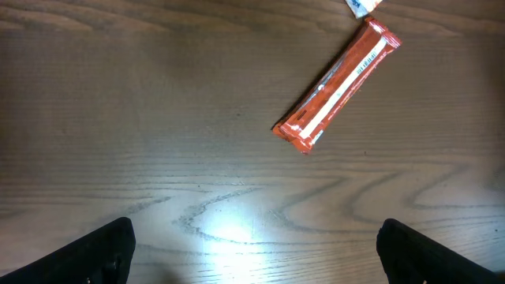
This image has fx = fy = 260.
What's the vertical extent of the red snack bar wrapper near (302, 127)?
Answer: 0.029 metres
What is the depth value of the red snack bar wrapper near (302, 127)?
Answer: 0.295 metres
